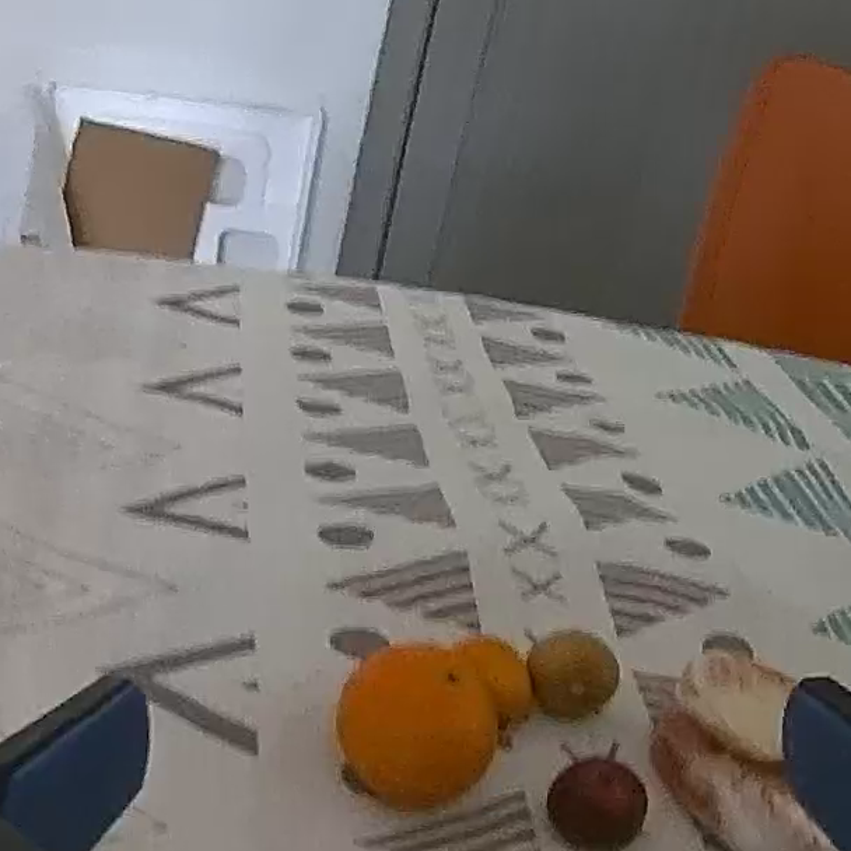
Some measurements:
**Question:** Pulling the small dark red fruit seen at [594, 805] toward the side edge of the photo it's closest to: left or right?
Options: right | left
**Answer:** right

**Question:** Is pulling the small orange seen at [415, 722] to the right in the photo a way to move it away from the small dark red fruit seen at [594, 805]?
Options: yes | no
**Answer:** no

